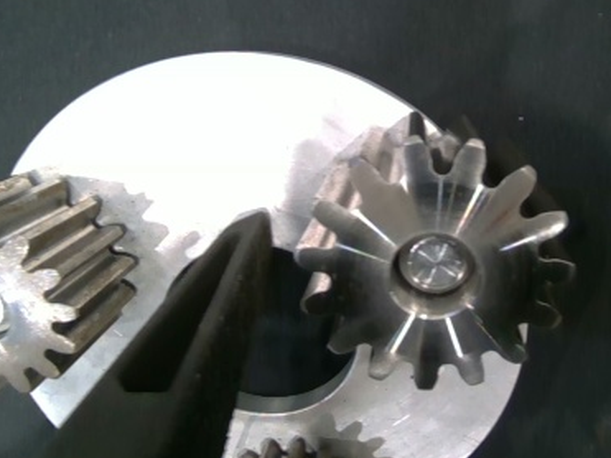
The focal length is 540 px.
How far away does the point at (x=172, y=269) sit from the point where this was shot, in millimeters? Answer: Approx. 138 mm
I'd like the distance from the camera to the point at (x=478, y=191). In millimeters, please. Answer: Approx. 94 mm
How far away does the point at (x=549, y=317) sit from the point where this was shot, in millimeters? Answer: Approx. 97 mm
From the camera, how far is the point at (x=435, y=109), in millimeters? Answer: Approx. 117 mm
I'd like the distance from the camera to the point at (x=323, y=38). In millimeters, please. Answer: Approx. 116 mm
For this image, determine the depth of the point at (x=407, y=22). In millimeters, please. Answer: Approx. 113 mm
